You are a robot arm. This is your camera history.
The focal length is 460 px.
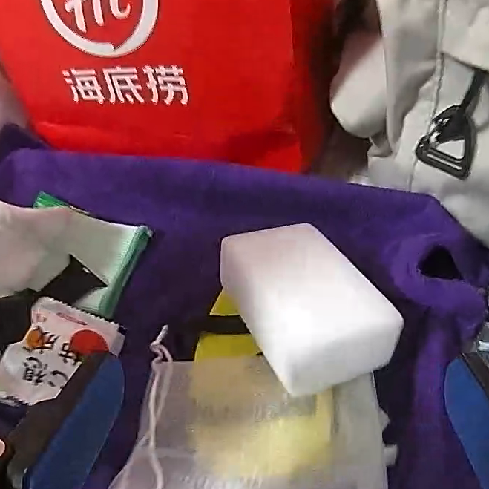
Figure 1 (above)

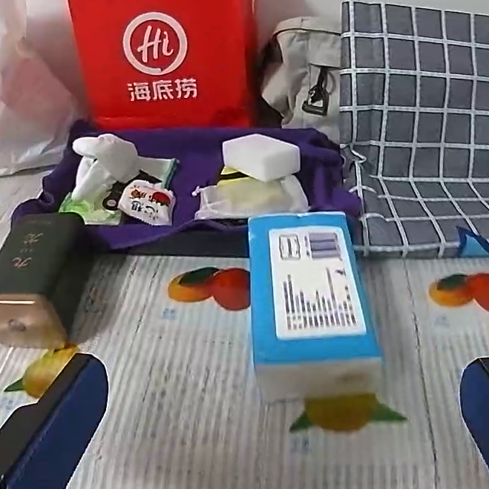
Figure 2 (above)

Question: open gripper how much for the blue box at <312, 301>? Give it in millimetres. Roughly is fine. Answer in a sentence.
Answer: My estimate is 90mm.

